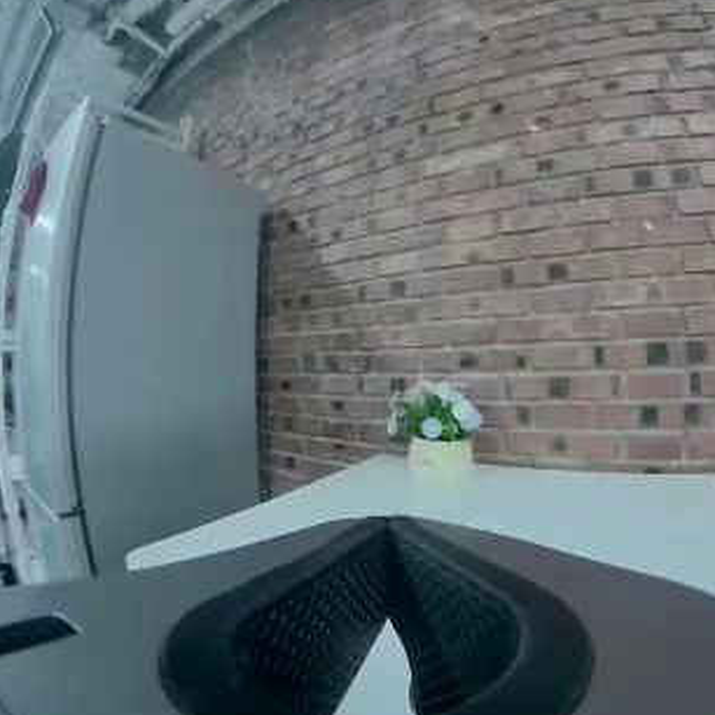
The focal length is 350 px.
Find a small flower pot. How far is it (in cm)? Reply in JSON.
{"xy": [433, 461], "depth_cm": 62.0}
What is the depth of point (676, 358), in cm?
56.6
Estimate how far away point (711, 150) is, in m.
0.527
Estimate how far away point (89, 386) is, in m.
0.541
